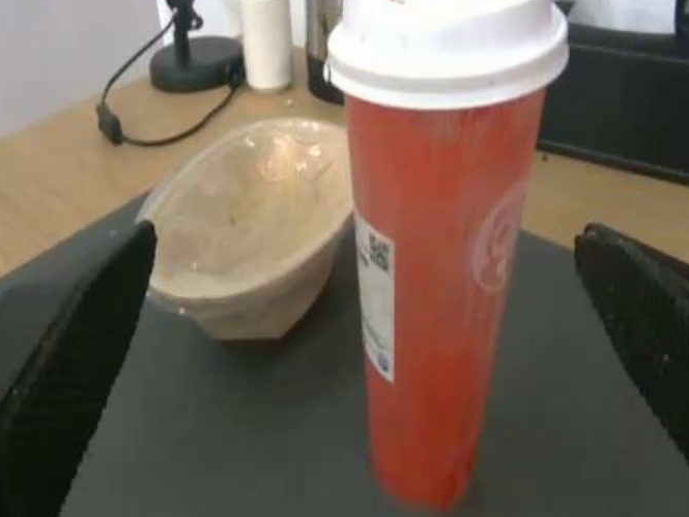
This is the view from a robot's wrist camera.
Prompt: is the cup seen at column 440, row 227 further away than 30 centimetres from cam
Reply YES or NO.
Response: NO

Prompt: What is the depth value of the bowl seen at column 260, row 219? A rough figure will do. Say it as you would aloud.
Response: forty-two centimetres

Prompt: Give the depth of pixel column 198, row 86 relative to the camera. A rough figure will do. Say it as you would aloud.
Response: seventy-two centimetres

